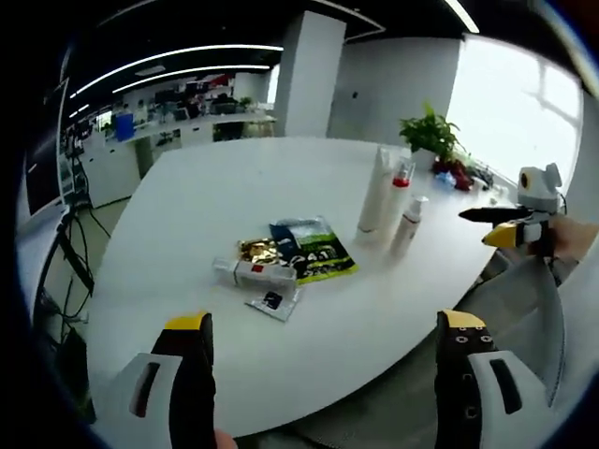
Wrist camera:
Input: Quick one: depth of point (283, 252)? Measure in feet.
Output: 1.1 feet from the camera.
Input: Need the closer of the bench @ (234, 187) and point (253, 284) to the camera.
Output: Point (253, 284) is closest.
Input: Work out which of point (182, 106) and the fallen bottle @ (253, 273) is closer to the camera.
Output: Closer: the fallen bottle @ (253, 273)
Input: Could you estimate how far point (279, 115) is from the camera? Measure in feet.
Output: The depth is 8.4 feet.
